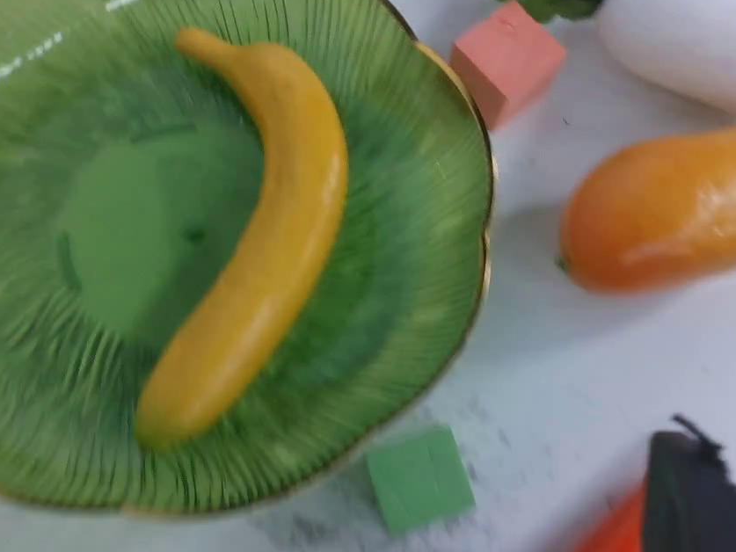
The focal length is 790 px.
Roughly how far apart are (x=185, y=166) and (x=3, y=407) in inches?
5.18

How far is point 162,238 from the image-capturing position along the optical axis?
37.2cm

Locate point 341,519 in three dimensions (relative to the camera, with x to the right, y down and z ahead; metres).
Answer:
(-0.011, 0.103, 0.338)

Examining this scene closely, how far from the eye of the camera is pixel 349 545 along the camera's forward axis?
1.101ft

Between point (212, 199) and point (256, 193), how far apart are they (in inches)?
0.80

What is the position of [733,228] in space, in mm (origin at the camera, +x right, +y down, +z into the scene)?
(147, -19, 312)

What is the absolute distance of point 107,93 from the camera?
1.255 ft

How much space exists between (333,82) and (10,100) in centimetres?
14.3

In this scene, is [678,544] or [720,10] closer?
[678,544]

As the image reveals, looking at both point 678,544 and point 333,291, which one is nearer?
point 678,544

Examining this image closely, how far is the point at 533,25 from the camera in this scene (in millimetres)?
346

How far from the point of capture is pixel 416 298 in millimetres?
337

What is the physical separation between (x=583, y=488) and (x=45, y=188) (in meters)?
0.277

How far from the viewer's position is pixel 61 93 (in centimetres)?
37.7

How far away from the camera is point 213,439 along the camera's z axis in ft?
1.055

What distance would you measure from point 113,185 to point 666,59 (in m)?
0.259

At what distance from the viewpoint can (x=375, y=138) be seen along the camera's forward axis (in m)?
0.364

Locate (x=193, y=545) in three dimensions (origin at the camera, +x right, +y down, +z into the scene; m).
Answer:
(-0.072, 0.112, 0.334)

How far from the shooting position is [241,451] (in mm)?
314

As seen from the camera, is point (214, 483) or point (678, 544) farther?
point (214, 483)

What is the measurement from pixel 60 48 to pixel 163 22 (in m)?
0.047
